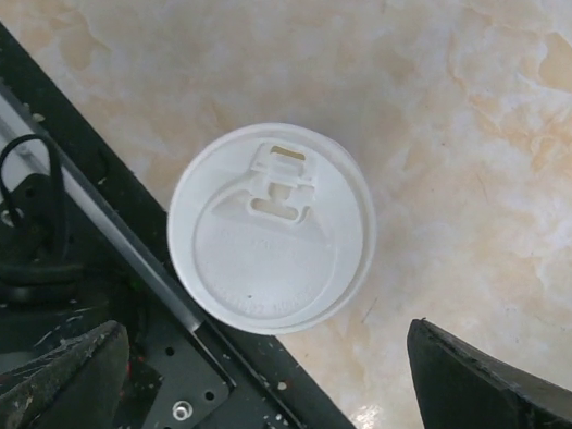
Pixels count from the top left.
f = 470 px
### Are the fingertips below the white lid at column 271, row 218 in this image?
Yes.

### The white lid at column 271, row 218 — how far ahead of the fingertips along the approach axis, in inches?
Roughly 2 in.

